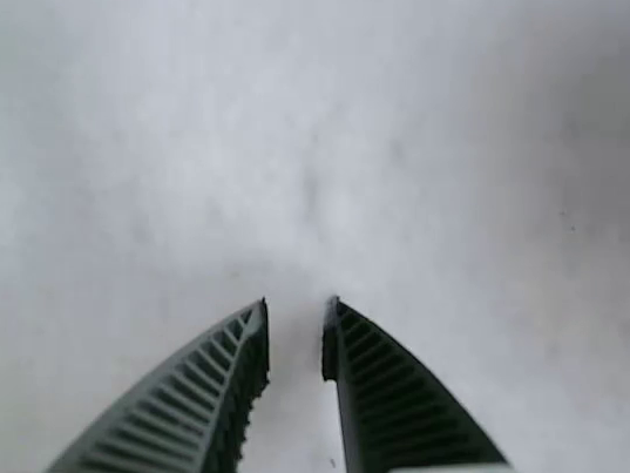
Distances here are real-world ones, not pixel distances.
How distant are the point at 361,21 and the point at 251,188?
5.0 cm

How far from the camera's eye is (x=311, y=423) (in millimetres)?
134

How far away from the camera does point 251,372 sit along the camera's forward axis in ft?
0.385

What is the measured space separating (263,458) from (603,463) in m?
0.080

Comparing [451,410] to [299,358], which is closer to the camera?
[451,410]

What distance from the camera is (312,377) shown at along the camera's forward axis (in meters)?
0.134

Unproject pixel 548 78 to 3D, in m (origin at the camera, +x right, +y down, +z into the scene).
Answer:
(0.054, -0.037, 0.124)

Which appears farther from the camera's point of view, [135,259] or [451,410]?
[135,259]

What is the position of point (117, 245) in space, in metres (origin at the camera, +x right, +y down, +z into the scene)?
(-0.053, 0.003, 0.142)

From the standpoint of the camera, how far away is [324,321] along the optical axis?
0.436ft

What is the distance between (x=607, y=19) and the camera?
4.79 inches

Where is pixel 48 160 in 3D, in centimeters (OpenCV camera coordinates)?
(-7.3, -2.1, 14.3)

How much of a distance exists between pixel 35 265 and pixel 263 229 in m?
0.066

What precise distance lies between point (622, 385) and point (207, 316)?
0.327 ft

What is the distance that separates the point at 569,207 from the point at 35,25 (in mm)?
148

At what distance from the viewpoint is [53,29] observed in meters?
0.144

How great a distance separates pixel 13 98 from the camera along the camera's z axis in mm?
150

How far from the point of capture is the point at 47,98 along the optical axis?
0.478ft

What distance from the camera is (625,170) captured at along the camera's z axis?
12.2 centimetres

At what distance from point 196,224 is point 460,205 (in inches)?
2.63
